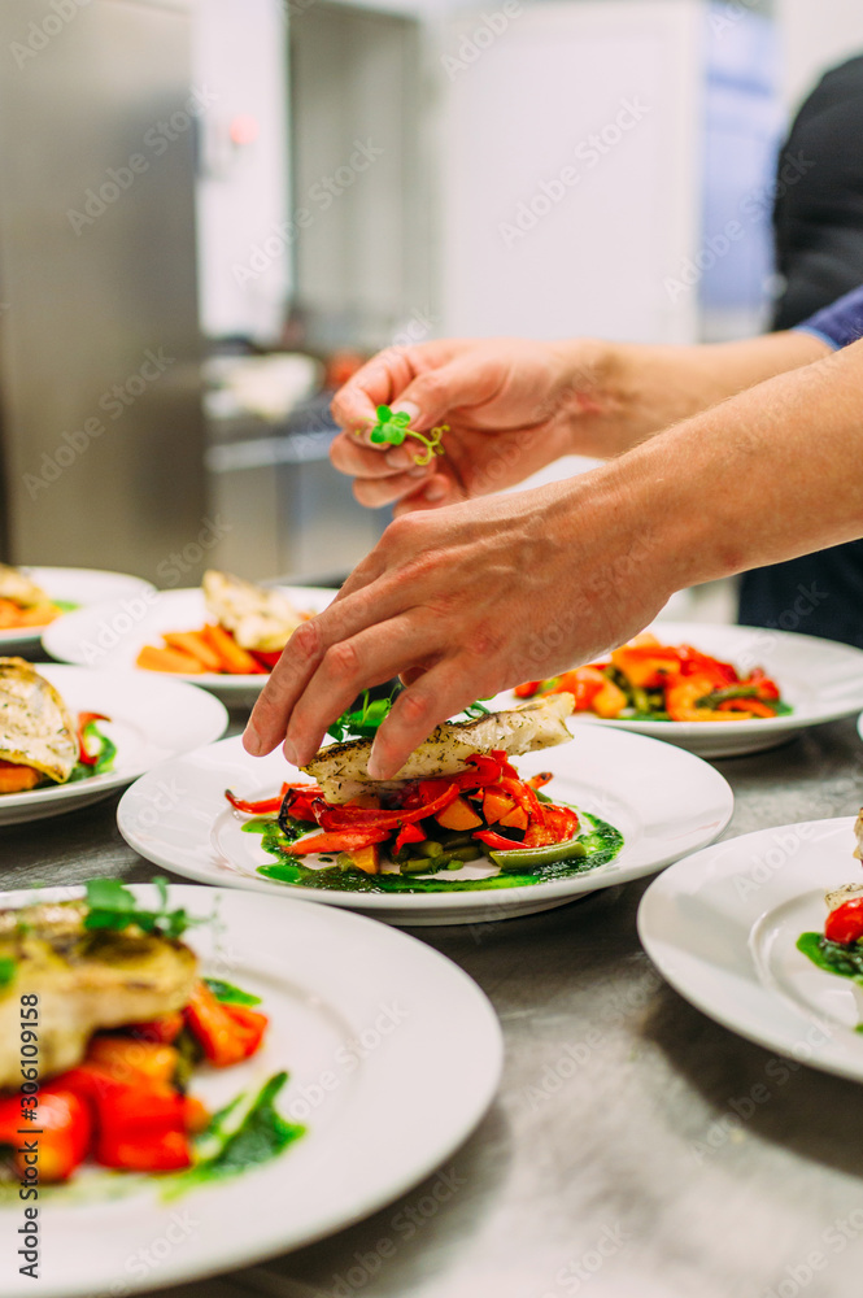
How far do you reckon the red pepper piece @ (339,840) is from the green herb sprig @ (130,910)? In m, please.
0.193 meters
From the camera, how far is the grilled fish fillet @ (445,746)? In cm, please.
88.7 centimeters
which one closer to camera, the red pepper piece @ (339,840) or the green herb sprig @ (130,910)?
the green herb sprig
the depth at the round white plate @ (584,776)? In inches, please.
38.5 inches
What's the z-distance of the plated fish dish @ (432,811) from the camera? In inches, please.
34.4 inches
